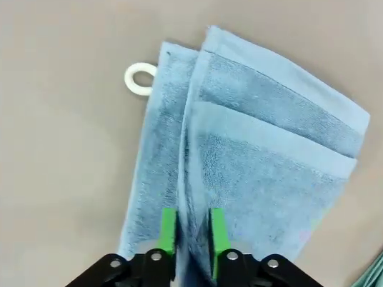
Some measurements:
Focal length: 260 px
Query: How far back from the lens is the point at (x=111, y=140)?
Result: 18.5 centimetres
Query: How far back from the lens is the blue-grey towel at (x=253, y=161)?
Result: 17.5 centimetres
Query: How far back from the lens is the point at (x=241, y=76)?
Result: 15.9 centimetres
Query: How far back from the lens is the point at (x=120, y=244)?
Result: 21.4 centimetres
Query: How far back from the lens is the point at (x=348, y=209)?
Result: 23.6 centimetres
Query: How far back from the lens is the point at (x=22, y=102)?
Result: 16.6 centimetres
